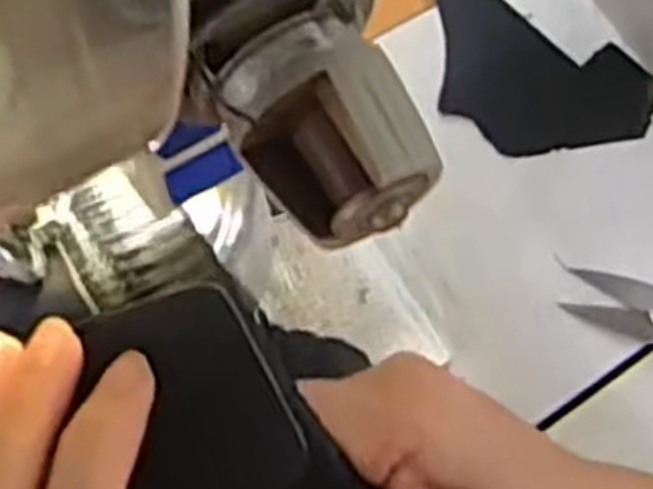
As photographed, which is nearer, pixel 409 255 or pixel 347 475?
pixel 347 475

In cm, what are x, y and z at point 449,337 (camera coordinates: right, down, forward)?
(5.1, 3.8, 45.2)

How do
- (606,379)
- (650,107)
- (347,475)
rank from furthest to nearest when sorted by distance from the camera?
(650,107) > (606,379) > (347,475)

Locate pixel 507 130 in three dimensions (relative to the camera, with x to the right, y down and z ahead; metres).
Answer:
(0.080, -0.051, 0.480)

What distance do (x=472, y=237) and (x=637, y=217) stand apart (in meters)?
0.078

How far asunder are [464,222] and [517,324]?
0.049m

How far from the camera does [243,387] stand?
243 millimetres

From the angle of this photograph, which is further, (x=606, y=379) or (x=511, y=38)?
(x=511, y=38)

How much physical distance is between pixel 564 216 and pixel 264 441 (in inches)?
10.26

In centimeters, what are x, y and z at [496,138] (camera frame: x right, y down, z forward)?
(7.5, -4.7, 48.0)

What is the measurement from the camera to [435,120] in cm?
48.5

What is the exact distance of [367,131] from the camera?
0.409 feet

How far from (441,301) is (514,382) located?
4.5 centimetres

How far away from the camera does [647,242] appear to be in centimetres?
47.0

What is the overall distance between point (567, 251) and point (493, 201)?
1.53 inches

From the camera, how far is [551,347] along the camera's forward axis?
447mm

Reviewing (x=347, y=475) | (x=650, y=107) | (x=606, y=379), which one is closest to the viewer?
(x=347, y=475)

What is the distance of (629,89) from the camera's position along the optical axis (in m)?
0.485

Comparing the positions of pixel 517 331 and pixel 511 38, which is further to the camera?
pixel 511 38

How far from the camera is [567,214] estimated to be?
0.471 metres

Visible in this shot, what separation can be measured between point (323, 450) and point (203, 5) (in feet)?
0.490

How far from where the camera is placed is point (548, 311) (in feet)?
1.488

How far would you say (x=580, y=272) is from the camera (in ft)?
1.507
